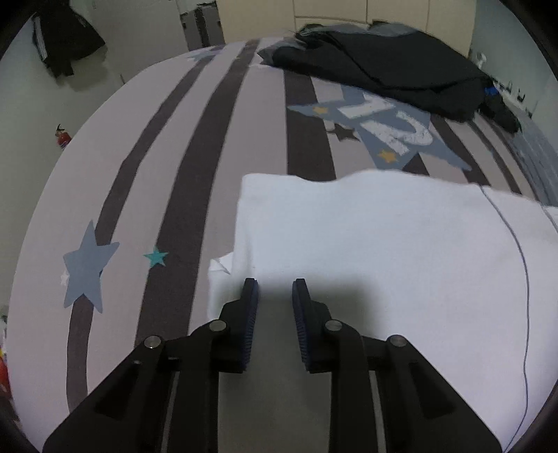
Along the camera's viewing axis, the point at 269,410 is 92 mm out.
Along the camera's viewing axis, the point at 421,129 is 200 mm out.
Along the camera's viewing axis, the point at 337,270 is 131 mm out.
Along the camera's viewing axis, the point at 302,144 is 191 mm out.
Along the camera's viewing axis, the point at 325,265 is 133 mm out.
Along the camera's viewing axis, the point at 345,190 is 150 mm out.
